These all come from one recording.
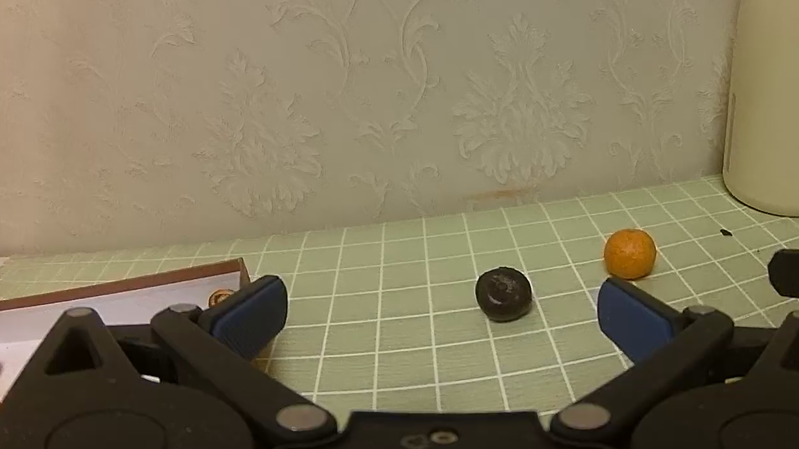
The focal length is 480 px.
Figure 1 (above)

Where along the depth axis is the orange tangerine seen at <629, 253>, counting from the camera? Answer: 33.1 centimetres
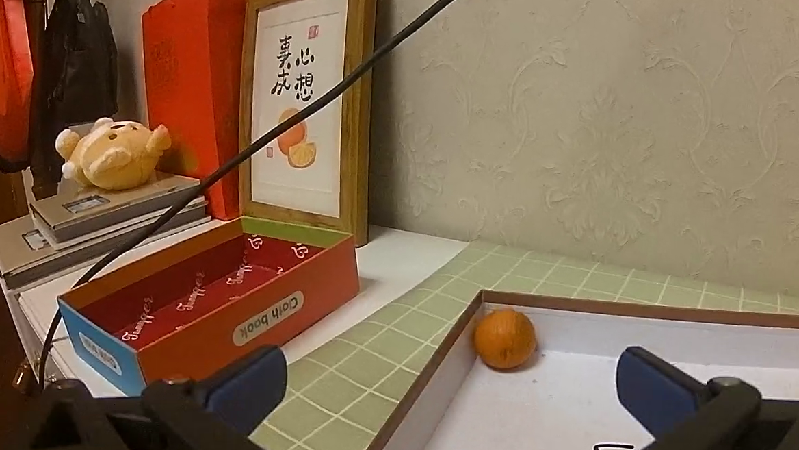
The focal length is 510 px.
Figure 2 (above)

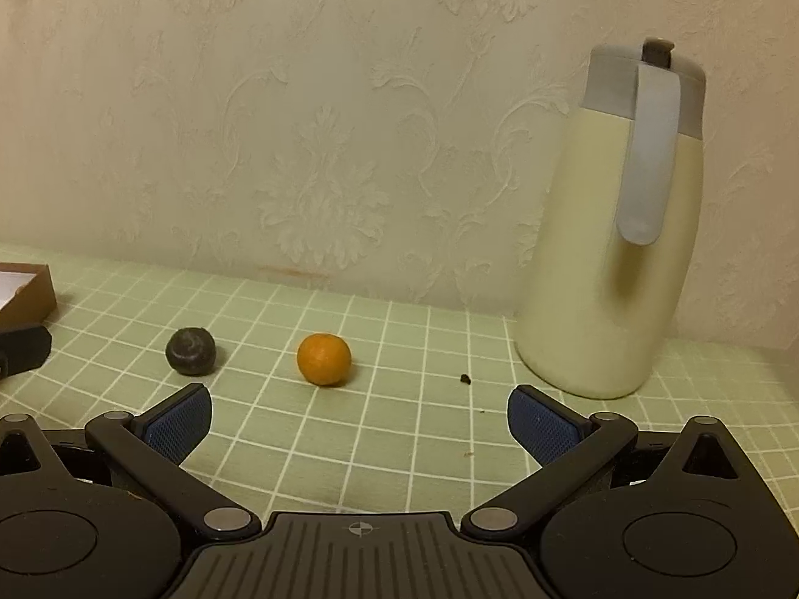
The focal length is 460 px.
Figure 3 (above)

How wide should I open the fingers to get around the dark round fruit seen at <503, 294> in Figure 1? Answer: 3.9 centimetres
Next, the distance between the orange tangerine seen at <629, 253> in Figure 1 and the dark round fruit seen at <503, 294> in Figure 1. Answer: 10.0 centimetres
